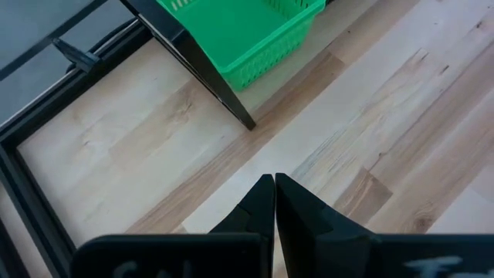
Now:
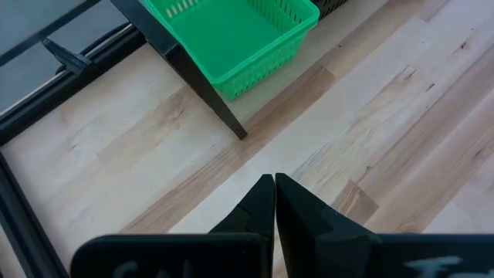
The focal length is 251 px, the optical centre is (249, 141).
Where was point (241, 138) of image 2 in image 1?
[250, 129]
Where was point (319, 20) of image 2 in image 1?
[327, 4]
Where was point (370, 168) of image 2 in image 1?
[383, 155]
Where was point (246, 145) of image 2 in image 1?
[255, 136]
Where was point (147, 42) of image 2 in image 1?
[153, 37]
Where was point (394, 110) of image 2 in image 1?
[407, 94]
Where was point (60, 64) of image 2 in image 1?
[70, 63]
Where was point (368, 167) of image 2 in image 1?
[381, 154]
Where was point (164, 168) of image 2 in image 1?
[175, 161]
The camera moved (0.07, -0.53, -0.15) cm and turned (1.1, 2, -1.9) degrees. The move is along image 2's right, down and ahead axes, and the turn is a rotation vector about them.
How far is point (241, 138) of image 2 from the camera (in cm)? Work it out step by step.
Same point in image 1: (250, 129)
Lens distortion: small
Corrected for the turn = (250, 129) rotated by (-1.1, -2, 1.9) degrees = (242, 134)
Shift in y = 134 - 138 = -4 px, too small to triangulate
Estimated depth ≈ 29.3 cm
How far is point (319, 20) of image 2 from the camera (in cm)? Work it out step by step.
Same point in image 1: (327, 4)
Lens distortion: small
Corrected for the turn = (327, 4) rotated by (-1.1, -2, 1.9) degrees = (321, 14)
Shift in y = 14 - 20 = -6 px, too small to triangulate
Estimated depth ≈ 34.1 cm
